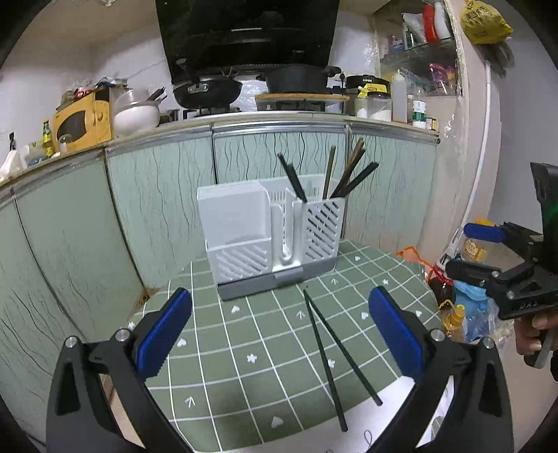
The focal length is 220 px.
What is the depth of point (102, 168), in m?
0.581
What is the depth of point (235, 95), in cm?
81.9
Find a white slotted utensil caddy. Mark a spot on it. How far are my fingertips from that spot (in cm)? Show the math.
Where the fingertips would meet: pixel (278, 287), depth ≈ 13.1 cm
White slotted utensil caddy: pixel (266, 239), depth ≈ 33.7 cm
Forward = object depth - fingertip depth = 33.7 - 13.1 = 20.6 cm
Right of the fingertips ≈ -2.0 cm
Down from the fingertips ≈ -2.1 cm
Total distance = √(forward² + right² + down²) = √(20.6² + (-2.0)² + (-2.1)²) = 20.8 cm
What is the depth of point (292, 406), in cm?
19.5
